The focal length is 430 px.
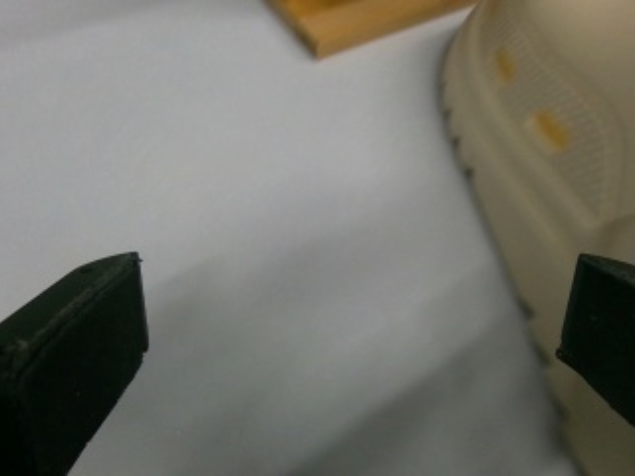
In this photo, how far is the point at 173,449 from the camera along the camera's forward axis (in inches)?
4.80

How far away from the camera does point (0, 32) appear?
0.20 meters

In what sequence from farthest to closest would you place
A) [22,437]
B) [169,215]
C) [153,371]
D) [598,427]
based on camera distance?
[169,215] > [153,371] > [598,427] > [22,437]

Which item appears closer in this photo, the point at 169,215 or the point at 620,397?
the point at 620,397

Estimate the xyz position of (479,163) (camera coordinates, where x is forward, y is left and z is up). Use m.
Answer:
(0.168, -0.063, 0.029)

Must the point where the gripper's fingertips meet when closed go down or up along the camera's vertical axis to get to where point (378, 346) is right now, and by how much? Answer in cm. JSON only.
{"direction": "down", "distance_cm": 2.9}

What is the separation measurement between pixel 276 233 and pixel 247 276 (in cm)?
2.0

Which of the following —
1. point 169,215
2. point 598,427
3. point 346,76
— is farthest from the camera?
point 346,76

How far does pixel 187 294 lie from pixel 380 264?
67mm

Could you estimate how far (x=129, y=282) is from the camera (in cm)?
8.0

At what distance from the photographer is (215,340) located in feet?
0.45

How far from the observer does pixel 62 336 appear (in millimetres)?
62

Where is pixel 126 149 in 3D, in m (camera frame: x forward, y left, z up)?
(0.172, 0.077, 0.036)

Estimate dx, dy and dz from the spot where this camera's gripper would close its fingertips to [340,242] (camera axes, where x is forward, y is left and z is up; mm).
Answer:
(45, 1, 5)

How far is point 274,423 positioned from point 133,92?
15.0 cm

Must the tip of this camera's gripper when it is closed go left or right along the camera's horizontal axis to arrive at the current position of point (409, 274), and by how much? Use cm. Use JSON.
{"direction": "right", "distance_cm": 2.3}

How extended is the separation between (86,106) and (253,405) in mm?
144

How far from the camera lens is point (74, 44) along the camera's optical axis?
0.20m

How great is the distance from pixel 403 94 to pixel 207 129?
0.09m

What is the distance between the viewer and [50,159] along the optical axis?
0.549ft

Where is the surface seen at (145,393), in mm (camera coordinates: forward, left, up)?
(129, 52, -47)

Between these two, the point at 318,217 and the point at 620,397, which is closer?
the point at 620,397

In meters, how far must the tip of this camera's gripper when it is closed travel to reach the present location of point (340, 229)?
0.05

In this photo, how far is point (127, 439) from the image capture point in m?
0.12

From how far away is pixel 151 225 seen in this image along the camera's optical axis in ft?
0.51

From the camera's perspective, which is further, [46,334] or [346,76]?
[346,76]

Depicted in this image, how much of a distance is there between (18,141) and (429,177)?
166 millimetres
